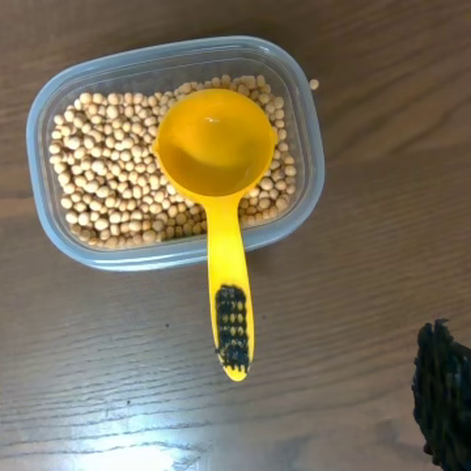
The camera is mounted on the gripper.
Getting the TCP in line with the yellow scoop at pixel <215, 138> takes 16 mm to the right and 19 mm up.
